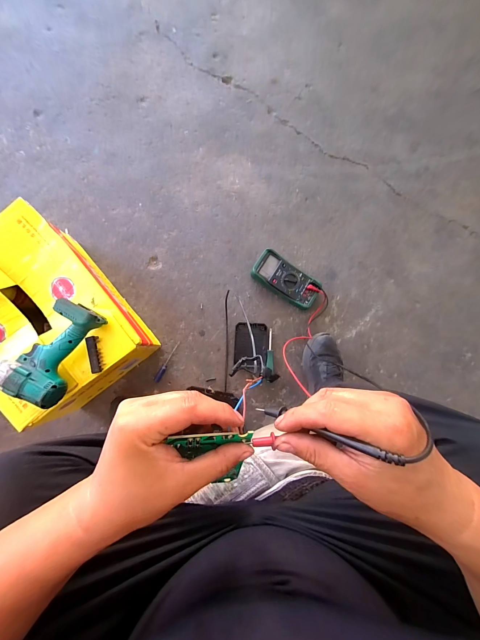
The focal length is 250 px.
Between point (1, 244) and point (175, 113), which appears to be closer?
point (1, 244)

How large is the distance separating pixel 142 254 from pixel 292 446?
70.1 cm

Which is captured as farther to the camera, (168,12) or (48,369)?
(168,12)

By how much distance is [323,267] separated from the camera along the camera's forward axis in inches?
31.10

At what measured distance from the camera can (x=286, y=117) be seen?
0.84 meters

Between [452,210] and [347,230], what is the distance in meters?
0.37

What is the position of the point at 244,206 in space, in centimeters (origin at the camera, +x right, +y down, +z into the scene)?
(1.3, -35.7, 79.7)

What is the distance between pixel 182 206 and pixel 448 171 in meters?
0.90

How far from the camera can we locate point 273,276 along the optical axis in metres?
0.72

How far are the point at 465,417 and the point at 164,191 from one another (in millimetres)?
870

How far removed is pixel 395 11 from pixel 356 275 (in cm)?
104.2

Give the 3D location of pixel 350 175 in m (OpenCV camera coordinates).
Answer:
(0.361, -0.472, 0.831)

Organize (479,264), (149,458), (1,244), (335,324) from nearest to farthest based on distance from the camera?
(149,458) → (1,244) → (335,324) → (479,264)

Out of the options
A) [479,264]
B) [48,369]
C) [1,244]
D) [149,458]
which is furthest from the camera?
[479,264]

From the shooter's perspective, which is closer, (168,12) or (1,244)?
(1,244)

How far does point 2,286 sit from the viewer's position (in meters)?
0.52

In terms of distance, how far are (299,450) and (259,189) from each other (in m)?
0.80

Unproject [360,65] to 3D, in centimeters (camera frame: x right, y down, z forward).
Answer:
(42.2, -89.0, 88.6)

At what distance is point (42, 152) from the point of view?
760 millimetres

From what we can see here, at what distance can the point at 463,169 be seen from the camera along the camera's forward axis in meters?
0.86

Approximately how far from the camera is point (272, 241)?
31.01 inches

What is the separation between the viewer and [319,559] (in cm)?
27.2

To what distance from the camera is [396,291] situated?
31.30 inches
